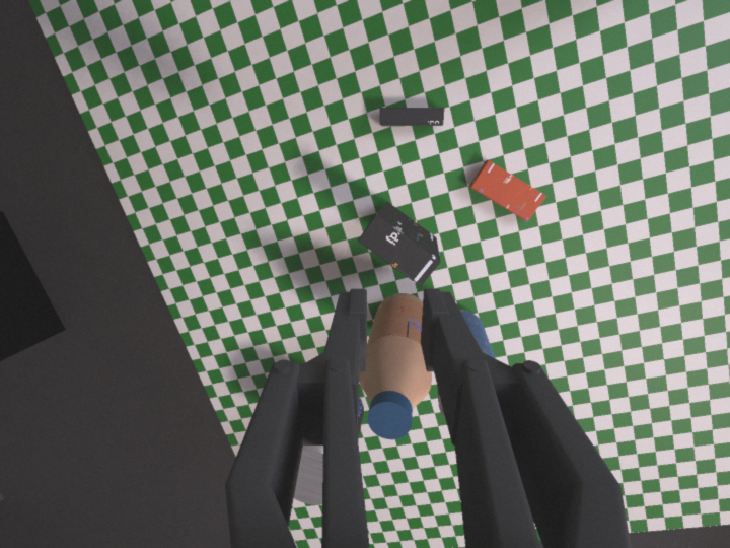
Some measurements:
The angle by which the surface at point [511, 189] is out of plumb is 90 degrees.
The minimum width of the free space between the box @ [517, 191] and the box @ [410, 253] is 0.058 meters.
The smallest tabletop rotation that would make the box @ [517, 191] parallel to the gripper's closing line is 30 degrees.
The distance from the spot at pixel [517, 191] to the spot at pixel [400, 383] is 0.208 meters.
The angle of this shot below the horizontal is 71 degrees.
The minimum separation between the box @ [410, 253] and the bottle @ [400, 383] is 0.043 meters.
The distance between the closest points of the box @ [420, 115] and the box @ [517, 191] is 0.052 meters.
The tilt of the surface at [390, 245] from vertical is 90 degrees.
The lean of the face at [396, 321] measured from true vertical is 0 degrees.
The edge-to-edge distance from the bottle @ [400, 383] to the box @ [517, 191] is 0.124 meters.
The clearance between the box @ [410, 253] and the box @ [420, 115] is 0.071 meters.
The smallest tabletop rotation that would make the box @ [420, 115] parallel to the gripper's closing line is 1 degree.
